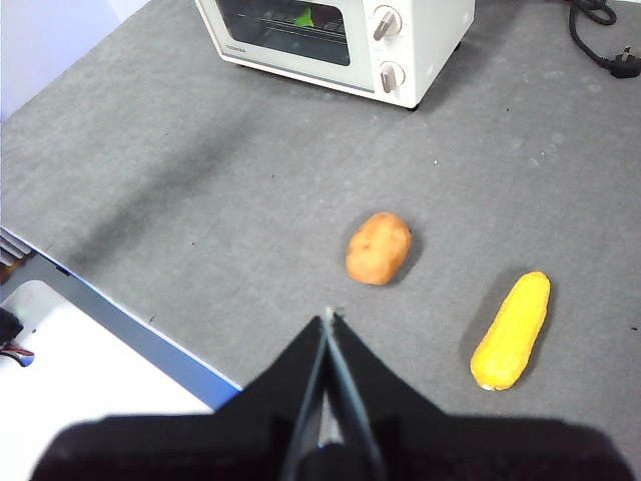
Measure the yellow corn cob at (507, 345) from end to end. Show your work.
Physical size ≈ 12.8 cm
Endpoints: (483, 388), (546, 278)
Size in the image = √((546 − 483)² + (388 − 278)²) = 127 px
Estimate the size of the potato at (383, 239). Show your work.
Physical size ≈ 8.5 cm
Endpoints: (358, 280), (398, 217)
Size in the image = √((398 − 358)² + (280 − 217)²) = 75 px
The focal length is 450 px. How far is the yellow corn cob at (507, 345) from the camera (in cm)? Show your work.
Depth = focal length × physical size / size in the image = 450 × 12.8 / 127 = 45.4 cm
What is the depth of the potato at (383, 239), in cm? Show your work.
Depth = focal length × physical size / size in the image = 450 × 8.5 / 75 = 51.0 cm
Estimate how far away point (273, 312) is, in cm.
52.5
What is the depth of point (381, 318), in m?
0.496
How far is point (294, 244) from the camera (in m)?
0.570
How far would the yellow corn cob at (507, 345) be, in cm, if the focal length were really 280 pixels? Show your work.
Depth = focal length × physical size / size in the image = 280 × 12.8 / 127 = 28.2 cm
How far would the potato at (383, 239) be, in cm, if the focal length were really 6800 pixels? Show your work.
Depth = focal length × physical size / size in the image = 6800 × 8.5 / 75 = 770.7 cm
